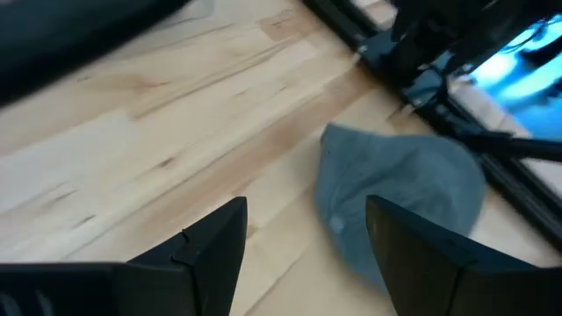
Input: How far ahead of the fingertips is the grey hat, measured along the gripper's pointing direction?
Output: 6.3 in
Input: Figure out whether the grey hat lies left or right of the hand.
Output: right
